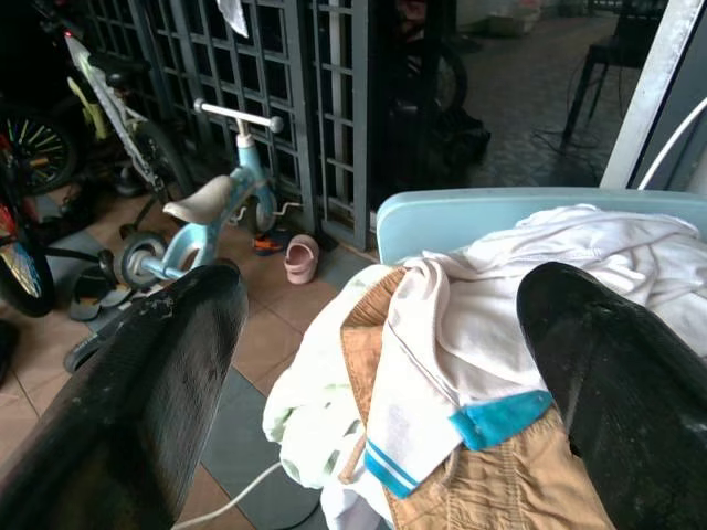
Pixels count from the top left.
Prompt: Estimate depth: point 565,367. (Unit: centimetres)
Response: about 8.3 cm

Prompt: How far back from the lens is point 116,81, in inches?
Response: about 51.9 in

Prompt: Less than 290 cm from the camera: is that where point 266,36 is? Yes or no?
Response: yes

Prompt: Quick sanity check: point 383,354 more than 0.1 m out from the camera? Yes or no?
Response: yes

